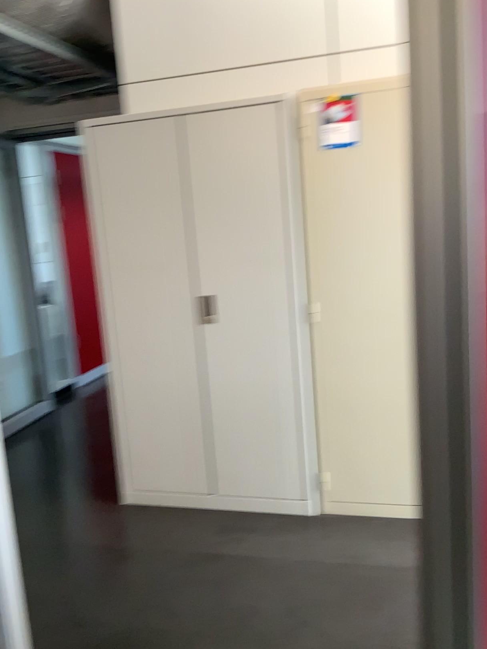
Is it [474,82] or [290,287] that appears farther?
[290,287]

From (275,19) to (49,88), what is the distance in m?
1.76

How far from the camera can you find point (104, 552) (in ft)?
9.05

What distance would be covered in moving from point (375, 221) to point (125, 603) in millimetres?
1816

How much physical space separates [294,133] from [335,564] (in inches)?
70.1

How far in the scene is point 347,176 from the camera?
2724 mm

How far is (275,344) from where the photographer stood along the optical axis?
291 centimetres

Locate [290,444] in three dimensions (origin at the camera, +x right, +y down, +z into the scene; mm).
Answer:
(219, 555, 2975)

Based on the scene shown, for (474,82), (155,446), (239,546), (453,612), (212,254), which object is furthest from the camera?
(155,446)

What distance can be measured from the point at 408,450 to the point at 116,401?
141 cm

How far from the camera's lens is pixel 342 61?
313 centimetres

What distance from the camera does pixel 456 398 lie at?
1102mm

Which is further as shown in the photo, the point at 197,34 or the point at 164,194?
the point at 197,34

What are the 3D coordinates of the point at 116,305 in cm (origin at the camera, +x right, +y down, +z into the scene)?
(-61, -9, 308)

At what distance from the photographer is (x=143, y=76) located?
134 inches

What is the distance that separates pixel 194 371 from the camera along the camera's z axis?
305cm

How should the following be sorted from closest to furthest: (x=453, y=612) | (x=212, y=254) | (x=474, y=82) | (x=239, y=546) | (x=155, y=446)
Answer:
1. (x=474, y=82)
2. (x=453, y=612)
3. (x=239, y=546)
4. (x=212, y=254)
5. (x=155, y=446)

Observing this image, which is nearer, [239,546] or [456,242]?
[456,242]

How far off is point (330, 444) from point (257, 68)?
1887 millimetres

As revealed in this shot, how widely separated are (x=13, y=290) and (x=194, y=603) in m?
3.28

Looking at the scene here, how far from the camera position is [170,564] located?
104 inches

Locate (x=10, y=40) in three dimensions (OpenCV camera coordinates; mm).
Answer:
(-1136, -1386, 3117)

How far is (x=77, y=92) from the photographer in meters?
4.27
